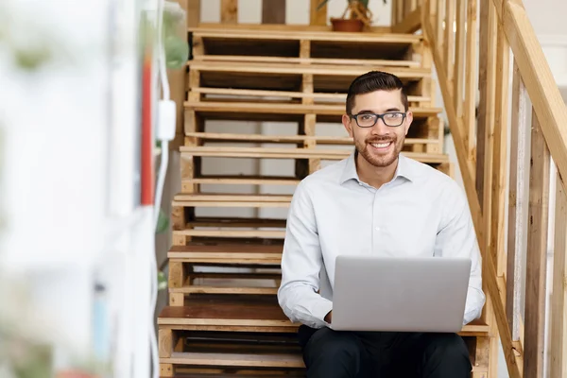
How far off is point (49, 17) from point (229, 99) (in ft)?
9.27

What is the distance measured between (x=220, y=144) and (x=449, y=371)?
259cm

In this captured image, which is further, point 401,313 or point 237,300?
point 237,300

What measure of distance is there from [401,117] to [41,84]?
155cm

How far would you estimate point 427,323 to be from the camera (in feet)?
5.38

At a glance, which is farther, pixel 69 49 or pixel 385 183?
pixel 385 183

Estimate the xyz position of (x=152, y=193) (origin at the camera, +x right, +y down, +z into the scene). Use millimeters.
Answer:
(-139, 5, 744)

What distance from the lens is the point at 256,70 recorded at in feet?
9.46

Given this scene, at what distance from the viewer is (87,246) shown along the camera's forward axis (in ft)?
1.59

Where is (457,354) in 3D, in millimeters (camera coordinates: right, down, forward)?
(432, 411, 1737)

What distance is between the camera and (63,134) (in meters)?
0.48

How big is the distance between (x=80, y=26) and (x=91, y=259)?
0.53 feet

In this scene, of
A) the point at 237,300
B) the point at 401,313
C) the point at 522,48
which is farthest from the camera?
the point at 237,300

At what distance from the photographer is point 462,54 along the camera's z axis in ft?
8.71

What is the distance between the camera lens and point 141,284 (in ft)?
2.39

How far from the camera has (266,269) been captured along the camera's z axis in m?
3.59

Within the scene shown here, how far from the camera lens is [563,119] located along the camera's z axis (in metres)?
1.67

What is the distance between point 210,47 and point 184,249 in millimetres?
1262

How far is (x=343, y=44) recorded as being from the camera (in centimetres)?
321

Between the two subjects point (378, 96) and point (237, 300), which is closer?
point (378, 96)

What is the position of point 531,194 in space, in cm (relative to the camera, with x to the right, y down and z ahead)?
(67, 1, 189)

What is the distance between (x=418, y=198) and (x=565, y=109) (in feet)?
1.65

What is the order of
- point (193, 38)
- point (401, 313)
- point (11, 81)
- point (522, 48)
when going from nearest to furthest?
point (11, 81) → point (401, 313) → point (522, 48) → point (193, 38)
